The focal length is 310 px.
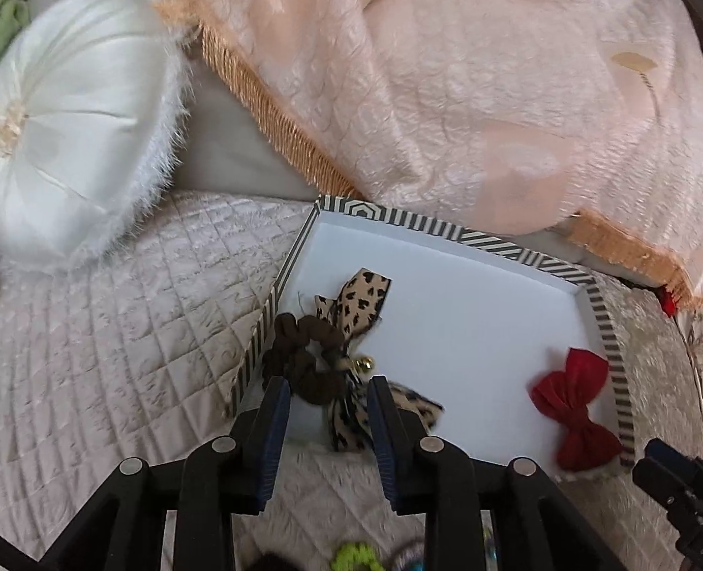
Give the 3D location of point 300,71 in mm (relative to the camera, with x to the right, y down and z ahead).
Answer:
(-47, -219, 262)

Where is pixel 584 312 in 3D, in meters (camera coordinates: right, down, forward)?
(0.272, 0.026, 0.288)

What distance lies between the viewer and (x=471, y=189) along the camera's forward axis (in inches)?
11.62

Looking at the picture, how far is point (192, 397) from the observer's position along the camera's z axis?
0.637 feet

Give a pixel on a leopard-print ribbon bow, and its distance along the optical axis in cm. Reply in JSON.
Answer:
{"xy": [363, 302], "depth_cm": 22.3}

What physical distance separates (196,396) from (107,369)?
89 mm

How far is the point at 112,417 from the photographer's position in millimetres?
168

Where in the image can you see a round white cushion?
(70,132)

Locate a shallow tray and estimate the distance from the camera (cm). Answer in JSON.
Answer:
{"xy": [436, 226], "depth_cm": 30.0}

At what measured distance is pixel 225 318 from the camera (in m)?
0.243

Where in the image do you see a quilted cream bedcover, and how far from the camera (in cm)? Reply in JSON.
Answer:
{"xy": [101, 320], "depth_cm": 21.9}

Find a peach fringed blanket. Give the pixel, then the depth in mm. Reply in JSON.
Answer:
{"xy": [482, 91], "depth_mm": 254}

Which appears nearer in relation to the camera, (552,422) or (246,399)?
(246,399)

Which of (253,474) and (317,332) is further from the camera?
(317,332)

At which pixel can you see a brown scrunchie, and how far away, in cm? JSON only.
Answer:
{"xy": [302, 358], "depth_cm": 17.6}

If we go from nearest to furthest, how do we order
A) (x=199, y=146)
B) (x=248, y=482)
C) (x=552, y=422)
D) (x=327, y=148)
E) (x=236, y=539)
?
(x=248, y=482) → (x=236, y=539) → (x=552, y=422) → (x=327, y=148) → (x=199, y=146)

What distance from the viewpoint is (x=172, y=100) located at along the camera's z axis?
0.225m

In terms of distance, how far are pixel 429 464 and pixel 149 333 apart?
0.244 m

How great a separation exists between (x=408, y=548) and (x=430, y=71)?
0.397 meters

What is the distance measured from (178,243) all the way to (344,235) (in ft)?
0.582

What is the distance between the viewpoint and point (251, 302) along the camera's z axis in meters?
0.258

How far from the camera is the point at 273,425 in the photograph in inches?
3.33

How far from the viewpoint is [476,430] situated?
202mm
